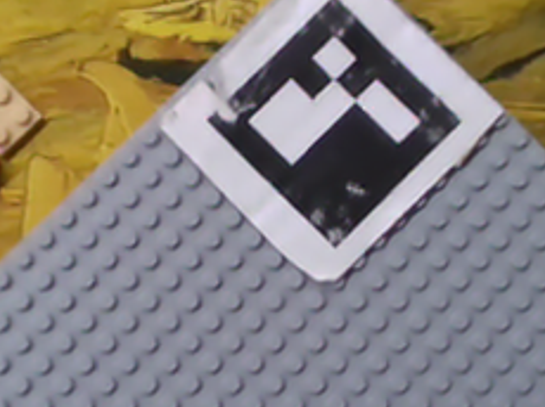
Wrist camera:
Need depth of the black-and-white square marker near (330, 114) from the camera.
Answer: 29.7 centimetres.
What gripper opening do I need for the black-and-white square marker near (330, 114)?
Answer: 7.2 centimetres.
